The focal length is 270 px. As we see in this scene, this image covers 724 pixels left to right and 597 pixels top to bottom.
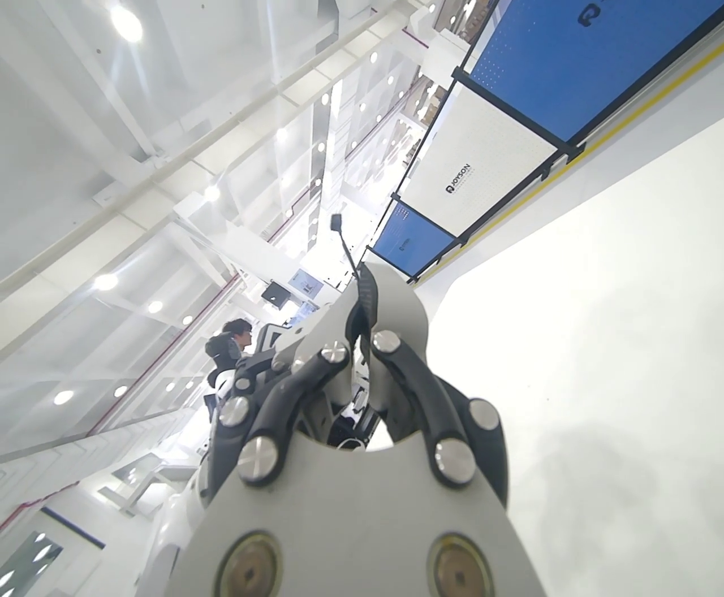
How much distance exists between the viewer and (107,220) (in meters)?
4.630

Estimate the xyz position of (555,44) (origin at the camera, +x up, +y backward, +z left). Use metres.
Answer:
(1.512, -1.588, -1.183)

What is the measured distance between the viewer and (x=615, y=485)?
16.4 centimetres

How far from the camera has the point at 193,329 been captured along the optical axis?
724.5 centimetres

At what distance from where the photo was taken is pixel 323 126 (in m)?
7.769

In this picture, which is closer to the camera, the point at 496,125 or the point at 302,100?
the point at 496,125

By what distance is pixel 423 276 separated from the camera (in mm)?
3929

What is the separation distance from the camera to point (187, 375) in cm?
766.2

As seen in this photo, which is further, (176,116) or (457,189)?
(176,116)

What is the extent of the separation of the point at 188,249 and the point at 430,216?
6119 millimetres

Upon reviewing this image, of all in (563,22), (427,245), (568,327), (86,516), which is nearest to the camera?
(568,327)

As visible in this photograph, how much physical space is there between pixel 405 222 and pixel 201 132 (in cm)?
558.1

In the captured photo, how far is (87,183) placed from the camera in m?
4.443

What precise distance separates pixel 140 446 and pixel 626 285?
390.57 inches

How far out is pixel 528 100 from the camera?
1.861 metres

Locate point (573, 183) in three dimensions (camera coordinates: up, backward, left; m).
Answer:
(0.684, -1.701, -1.384)

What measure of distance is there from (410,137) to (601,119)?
7.594m
